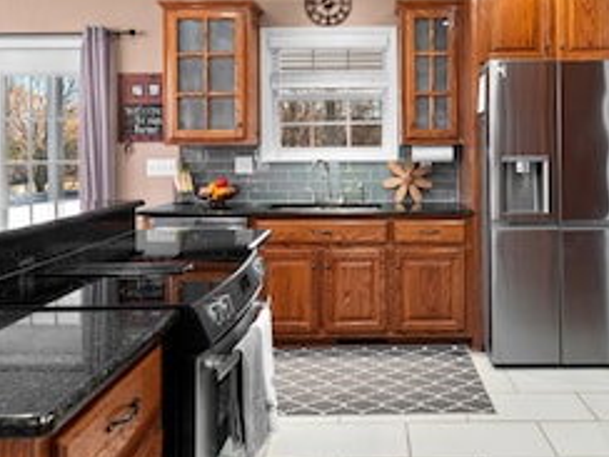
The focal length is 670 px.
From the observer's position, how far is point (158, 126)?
196 inches

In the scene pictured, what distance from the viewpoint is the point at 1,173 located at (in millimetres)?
5186

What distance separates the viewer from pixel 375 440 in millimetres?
3090

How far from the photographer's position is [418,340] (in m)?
4.41

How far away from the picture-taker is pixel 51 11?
194 inches

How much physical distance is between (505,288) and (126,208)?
2.16 m

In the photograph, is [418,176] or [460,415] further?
[418,176]

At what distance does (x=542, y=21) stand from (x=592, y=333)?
1.88 m

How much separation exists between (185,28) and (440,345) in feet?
8.97

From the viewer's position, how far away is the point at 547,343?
3.89 metres

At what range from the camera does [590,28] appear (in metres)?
3.81

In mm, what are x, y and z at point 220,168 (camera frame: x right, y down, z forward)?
(-589, -466, 4972)

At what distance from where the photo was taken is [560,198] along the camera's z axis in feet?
12.3

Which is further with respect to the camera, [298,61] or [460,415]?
[298,61]

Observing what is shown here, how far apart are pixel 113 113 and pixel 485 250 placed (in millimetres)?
2832

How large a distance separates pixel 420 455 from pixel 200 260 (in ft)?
4.31

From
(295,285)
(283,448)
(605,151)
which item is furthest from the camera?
(295,285)

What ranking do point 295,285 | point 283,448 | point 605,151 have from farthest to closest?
point 295,285, point 605,151, point 283,448

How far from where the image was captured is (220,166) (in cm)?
497

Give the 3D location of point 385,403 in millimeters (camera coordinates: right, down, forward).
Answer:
(428, 849, 3505)

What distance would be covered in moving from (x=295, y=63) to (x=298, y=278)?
1.57 m

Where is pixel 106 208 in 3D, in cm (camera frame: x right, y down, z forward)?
(-80, -10, 288)
